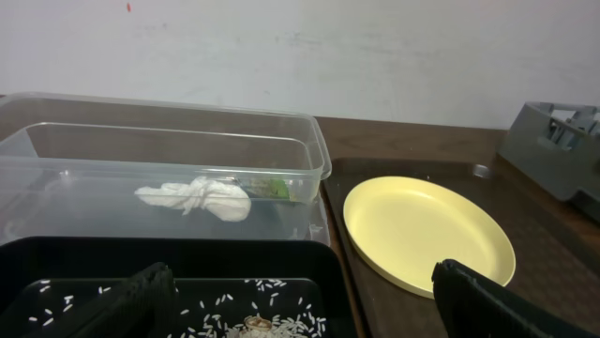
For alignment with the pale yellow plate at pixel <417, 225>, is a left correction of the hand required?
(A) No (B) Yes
(A) No
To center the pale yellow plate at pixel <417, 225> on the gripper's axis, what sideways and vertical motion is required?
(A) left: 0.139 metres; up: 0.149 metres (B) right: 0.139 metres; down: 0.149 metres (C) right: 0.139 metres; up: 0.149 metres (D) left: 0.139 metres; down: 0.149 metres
(B) right: 0.139 metres; down: 0.149 metres
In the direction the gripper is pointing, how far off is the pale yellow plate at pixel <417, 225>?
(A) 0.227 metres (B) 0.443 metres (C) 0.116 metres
(A) 0.227 metres
